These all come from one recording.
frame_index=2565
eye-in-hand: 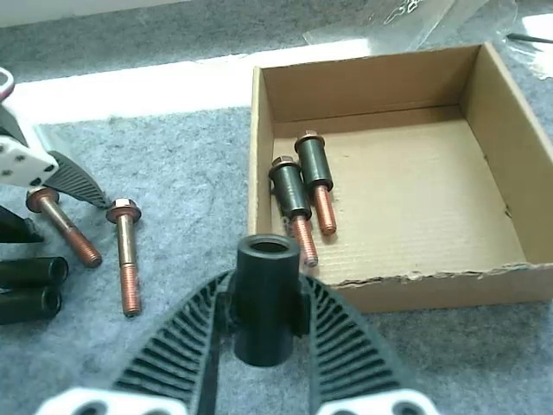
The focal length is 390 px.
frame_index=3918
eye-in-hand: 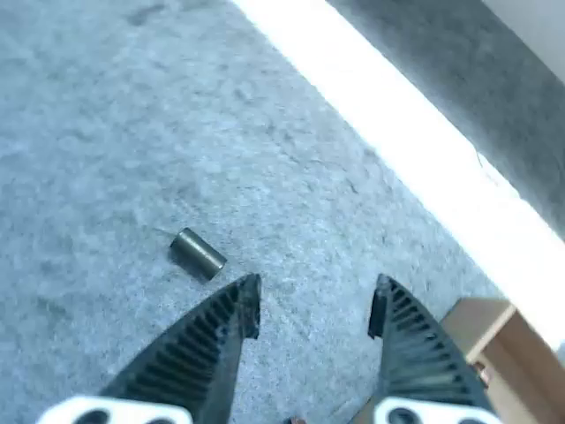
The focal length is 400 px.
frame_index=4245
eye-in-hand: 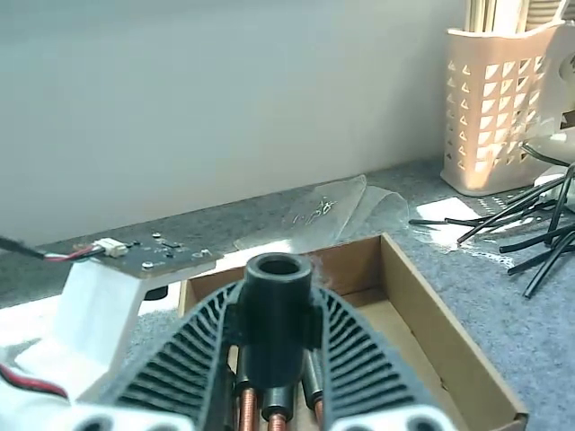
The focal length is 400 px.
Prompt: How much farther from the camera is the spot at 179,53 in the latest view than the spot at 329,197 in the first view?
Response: 15.3 cm

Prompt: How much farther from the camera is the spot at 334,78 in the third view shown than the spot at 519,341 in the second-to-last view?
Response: 17.6 cm

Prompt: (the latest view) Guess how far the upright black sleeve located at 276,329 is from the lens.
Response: 11.3 cm

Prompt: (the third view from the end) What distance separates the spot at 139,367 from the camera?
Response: 8.5 cm

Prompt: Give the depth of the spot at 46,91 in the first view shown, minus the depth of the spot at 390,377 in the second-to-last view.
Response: 26.7 cm

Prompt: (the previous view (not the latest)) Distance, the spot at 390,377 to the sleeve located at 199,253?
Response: 18.9 cm

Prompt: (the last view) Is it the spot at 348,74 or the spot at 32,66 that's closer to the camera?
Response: The spot at 32,66

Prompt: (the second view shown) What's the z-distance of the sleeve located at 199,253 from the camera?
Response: 25.4 cm

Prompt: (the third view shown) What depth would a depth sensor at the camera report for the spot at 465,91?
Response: 39.3 cm

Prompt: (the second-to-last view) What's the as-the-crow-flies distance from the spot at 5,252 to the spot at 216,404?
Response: 22.9 cm

